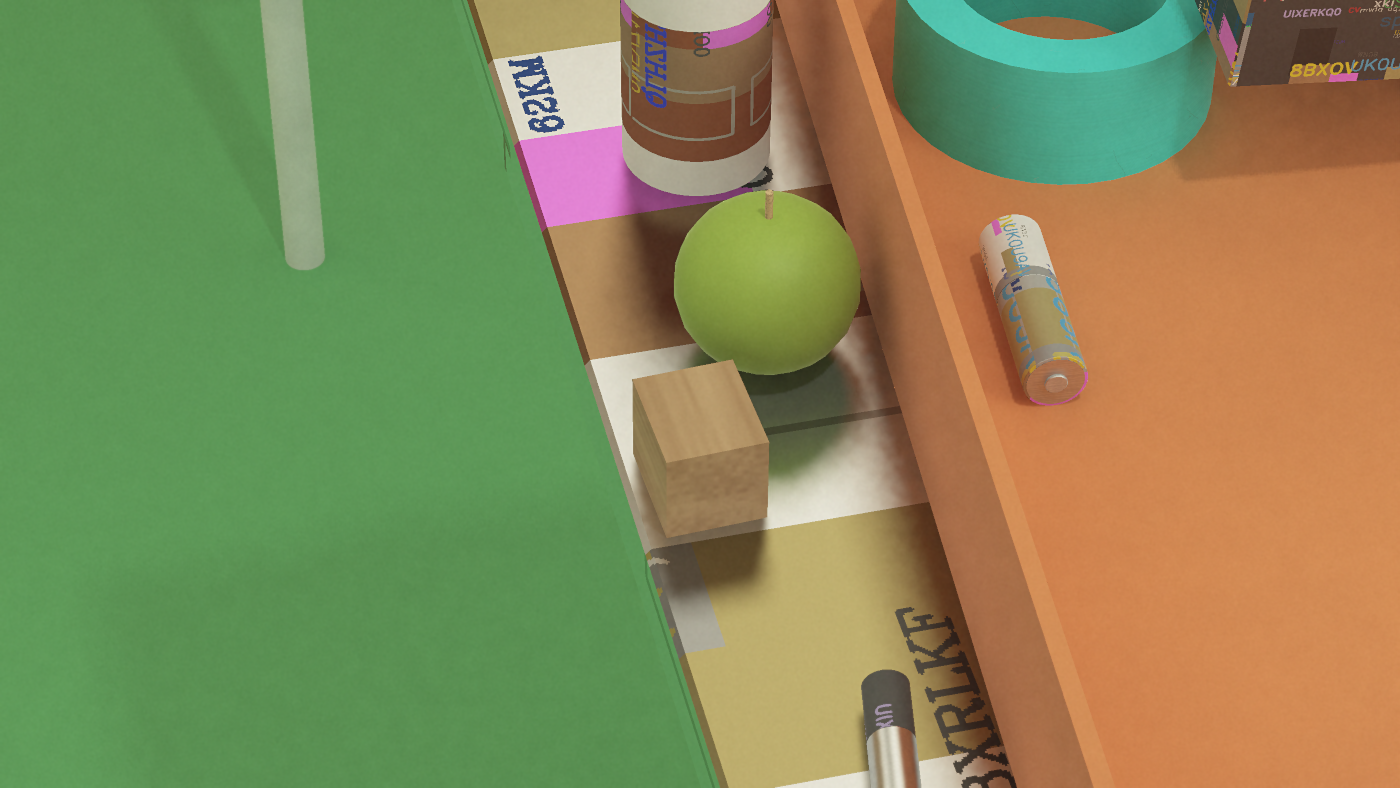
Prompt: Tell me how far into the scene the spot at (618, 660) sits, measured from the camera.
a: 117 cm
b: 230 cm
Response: b

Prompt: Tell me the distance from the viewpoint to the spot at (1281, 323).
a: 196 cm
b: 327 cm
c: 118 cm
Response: c

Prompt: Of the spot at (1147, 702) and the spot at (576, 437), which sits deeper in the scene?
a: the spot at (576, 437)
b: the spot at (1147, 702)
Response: a

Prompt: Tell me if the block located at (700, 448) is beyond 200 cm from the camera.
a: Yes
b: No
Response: b

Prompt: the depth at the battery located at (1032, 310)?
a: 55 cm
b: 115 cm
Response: b

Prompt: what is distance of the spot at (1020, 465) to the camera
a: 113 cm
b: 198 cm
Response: a

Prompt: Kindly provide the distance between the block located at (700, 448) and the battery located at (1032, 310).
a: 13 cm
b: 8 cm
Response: a

